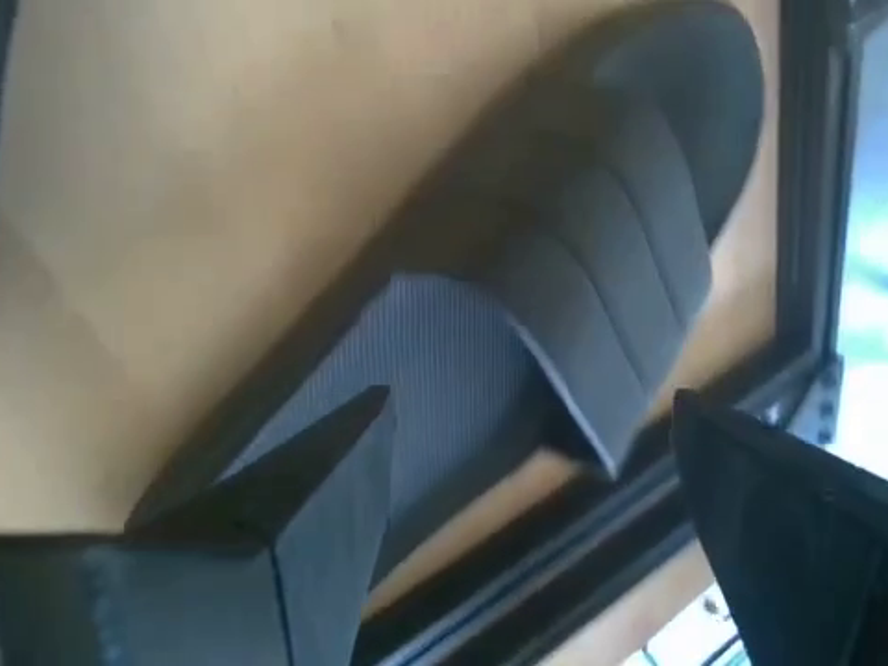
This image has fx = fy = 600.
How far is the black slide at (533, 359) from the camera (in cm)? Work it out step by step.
Physical size ≈ 10.2 cm
Edge pixels: (387, 226), (629, 447)
Apparent size = √((629 - 387)² + (447 - 226)²) = 328 px
Depth = focal length · physical size / apparent size = 600 · 10.2 / 328 = 18.7 cm
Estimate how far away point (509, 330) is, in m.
0.19
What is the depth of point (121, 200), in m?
0.14
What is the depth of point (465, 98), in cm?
17.0
